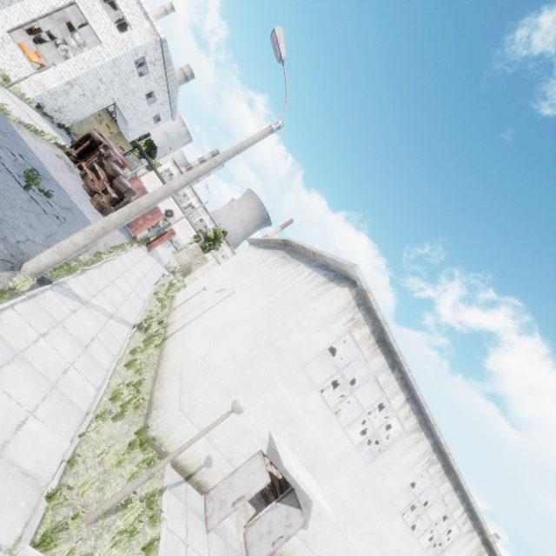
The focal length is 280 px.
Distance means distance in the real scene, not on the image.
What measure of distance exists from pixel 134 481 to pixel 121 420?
290cm

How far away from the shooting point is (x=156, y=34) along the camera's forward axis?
21.8 metres

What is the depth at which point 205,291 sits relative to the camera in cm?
1872

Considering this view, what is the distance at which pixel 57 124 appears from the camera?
79.7 ft

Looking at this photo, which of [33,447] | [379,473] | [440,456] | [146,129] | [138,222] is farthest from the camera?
[146,129]

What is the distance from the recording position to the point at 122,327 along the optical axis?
11.3 metres

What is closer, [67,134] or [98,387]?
[98,387]

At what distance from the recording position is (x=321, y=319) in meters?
9.05

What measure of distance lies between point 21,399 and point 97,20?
27.6 metres

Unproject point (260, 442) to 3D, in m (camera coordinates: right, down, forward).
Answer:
(-0.59, 5.45, 9.20)

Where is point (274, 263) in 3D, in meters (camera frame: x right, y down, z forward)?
(-0.22, -0.81, 15.80)

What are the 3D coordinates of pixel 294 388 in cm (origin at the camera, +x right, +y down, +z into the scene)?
(53, 367, 922)

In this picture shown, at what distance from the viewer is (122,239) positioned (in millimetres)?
20484

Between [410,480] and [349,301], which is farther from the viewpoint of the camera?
[410,480]

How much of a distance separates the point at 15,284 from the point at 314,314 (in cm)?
812

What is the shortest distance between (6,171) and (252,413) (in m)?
12.9

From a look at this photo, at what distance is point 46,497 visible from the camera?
450 cm

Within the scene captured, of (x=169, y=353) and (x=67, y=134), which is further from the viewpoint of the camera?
(x=67, y=134)

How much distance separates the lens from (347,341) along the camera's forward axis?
18312 millimetres

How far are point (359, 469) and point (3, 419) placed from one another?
1110cm

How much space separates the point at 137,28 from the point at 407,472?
109 ft

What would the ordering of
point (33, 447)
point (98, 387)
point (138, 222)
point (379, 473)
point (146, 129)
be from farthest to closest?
point (146, 129), point (138, 222), point (379, 473), point (98, 387), point (33, 447)

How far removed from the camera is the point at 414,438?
11.4 meters
